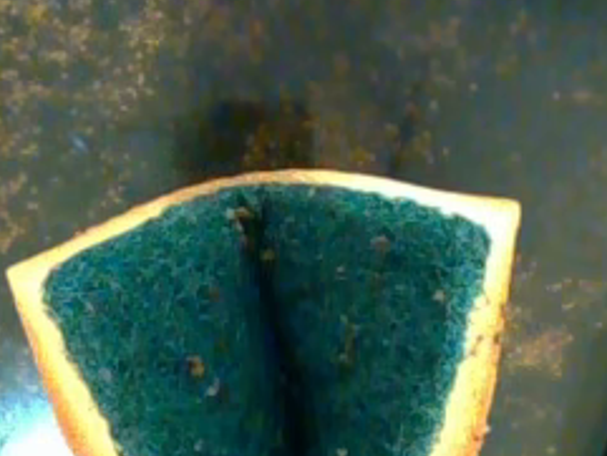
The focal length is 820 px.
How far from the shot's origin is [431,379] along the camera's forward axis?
0.08m

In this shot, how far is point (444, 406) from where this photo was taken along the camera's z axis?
0.264 feet

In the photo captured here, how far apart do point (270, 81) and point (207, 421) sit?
10.8cm

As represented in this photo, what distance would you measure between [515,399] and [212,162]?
87 mm

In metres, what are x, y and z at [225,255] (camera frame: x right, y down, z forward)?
(-0.009, 0.003, 0.090)

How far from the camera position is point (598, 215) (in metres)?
0.18

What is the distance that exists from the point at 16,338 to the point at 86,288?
100 mm

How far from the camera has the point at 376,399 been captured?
8.1 cm

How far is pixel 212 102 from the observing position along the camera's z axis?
0.576 ft

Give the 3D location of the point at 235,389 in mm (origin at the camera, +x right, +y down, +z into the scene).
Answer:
(-7, 16, 82)

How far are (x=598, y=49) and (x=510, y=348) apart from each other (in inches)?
2.69

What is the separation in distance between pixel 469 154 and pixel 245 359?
0.11 metres

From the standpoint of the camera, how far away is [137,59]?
0.17 m

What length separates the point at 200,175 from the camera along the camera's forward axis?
0.18 meters

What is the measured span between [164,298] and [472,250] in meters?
0.03

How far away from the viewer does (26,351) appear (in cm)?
17.6

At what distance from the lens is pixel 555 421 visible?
18.8 centimetres

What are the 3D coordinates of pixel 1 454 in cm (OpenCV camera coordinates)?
(-6.8, 5.1, 17.8)
